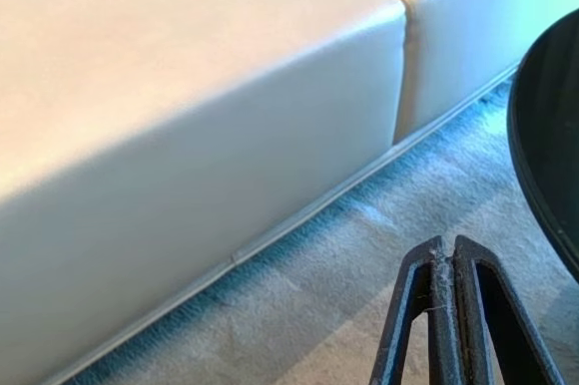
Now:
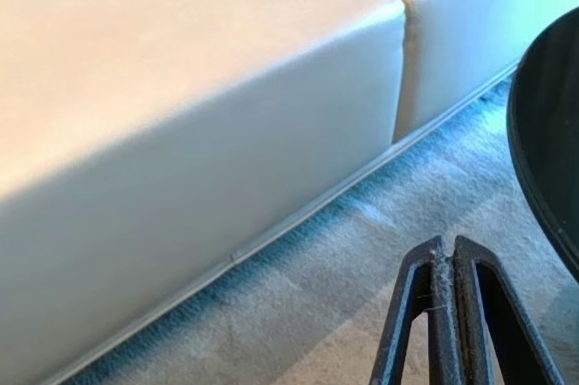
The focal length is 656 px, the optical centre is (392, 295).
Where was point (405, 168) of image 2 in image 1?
[406, 169]
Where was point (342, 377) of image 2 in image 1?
[343, 378]
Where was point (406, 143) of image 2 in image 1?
[407, 144]
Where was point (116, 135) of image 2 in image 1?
[117, 136]
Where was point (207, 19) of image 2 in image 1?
[208, 20]
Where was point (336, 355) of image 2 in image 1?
[337, 356]
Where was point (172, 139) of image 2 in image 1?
[173, 140]
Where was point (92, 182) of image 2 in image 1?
[93, 182]
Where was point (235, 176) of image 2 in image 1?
[235, 177]
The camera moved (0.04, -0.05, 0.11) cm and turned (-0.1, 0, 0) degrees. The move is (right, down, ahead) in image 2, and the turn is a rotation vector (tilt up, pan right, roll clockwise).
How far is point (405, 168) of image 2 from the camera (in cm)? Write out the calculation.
Match in image 1: (406, 169)
Lens distortion: small
With the camera's turn undone = (406, 169) rotated by (0.1, 0, 0) degrees = (406, 168)
Shift in x = 406 - 405 = 1 px, too small to triangulate
Estimated depth: about 137.4 cm
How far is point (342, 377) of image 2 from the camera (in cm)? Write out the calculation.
Match in image 1: (343, 378)
Lens distortion: small
With the camera's turn undone = (343, 378) rotated by (0.1, 0, 0) degrees = (343, 377)
Shift in x = 343 - 342 = 1 px, too small to triangulate
Estimated depth: about 100.6 cm
